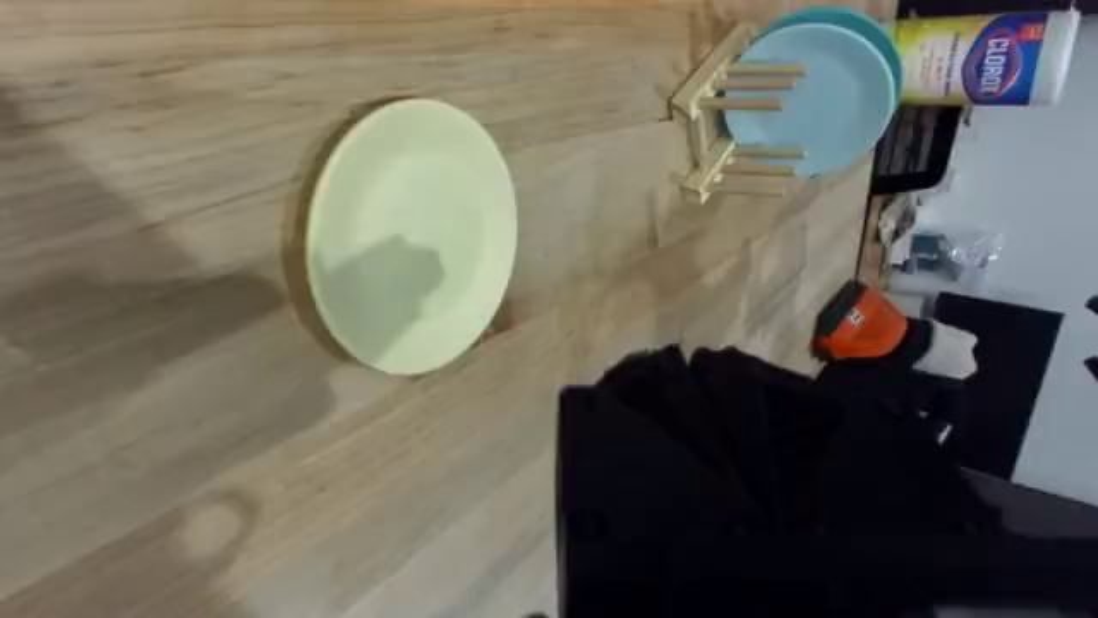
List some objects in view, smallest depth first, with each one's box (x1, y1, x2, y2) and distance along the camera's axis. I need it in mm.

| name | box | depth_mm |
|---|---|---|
| pale green plate | [305, 100, 516, 374] | 265 |
| blue plate | [724, 24, 897, 175] | 438 |
| wooden dish rack | [671, 24, 806, 203] | 480 |
| Clorox wipes container | [892, 10, 1079, 106] | 756 |
| orange and black tool | [813, 280, 908, 360] | 929 |
| clear plastic bag | [902, 228, 1005, 290] | 2344 |

